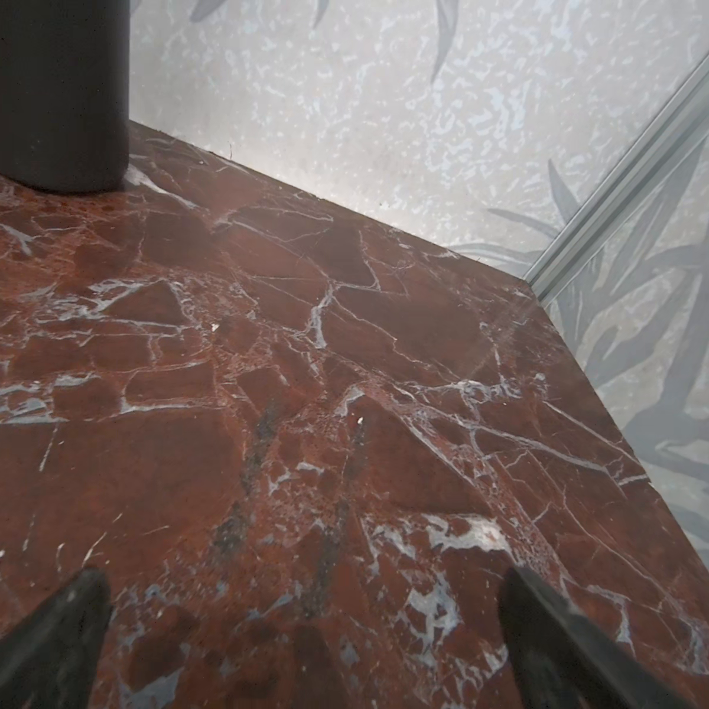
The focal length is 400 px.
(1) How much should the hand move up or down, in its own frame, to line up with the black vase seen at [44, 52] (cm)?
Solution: up by 13.1 centimeters
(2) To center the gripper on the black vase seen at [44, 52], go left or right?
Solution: left
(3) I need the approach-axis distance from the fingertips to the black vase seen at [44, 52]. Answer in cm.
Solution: 21.9 centimeters
